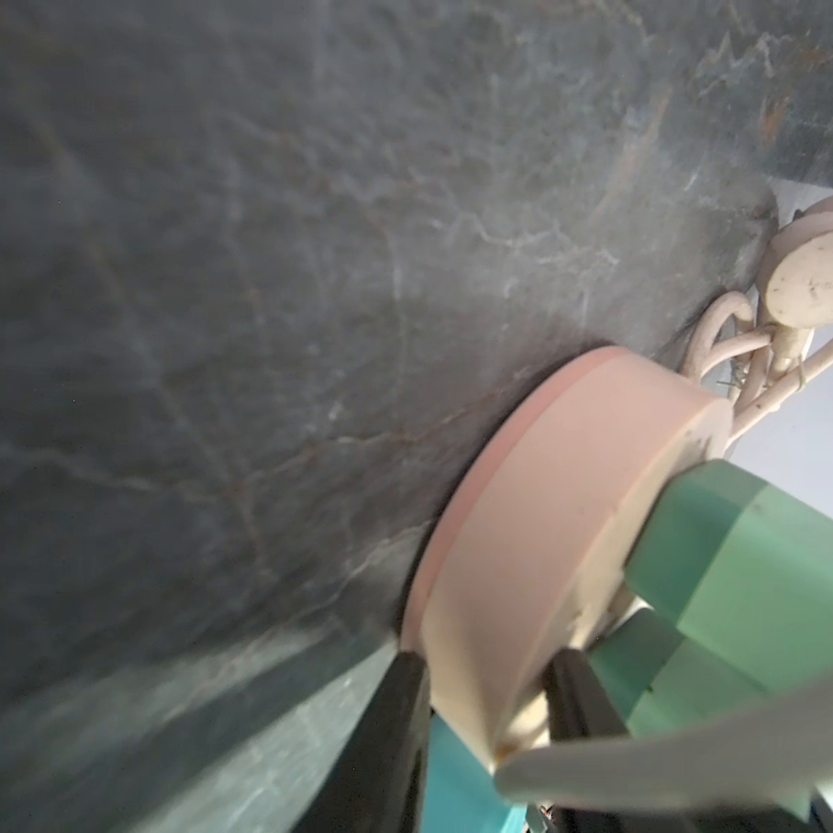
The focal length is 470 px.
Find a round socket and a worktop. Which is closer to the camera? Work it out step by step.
Round socket: at (534, 533), depth ≈ 8.3 cm
Worktop: at (168, 325), depth ≈ 4.3 cm
Compare the depths: 4.3 < 8.3
Answer: worktop
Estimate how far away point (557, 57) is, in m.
0.062
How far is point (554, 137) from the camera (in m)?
0.069
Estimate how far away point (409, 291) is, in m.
0.061
